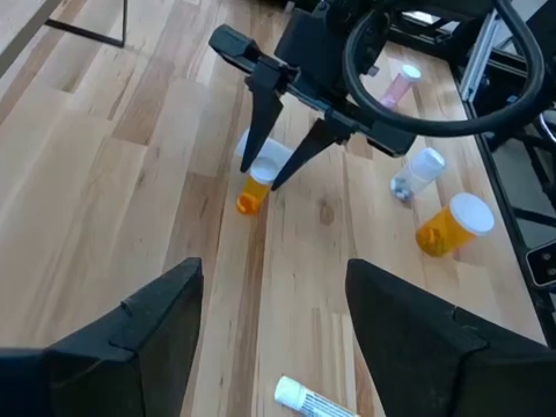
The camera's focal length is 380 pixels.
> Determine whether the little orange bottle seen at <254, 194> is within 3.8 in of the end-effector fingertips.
No.
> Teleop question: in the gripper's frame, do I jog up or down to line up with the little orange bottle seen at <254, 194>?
Down.
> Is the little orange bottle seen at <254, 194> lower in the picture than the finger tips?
No.
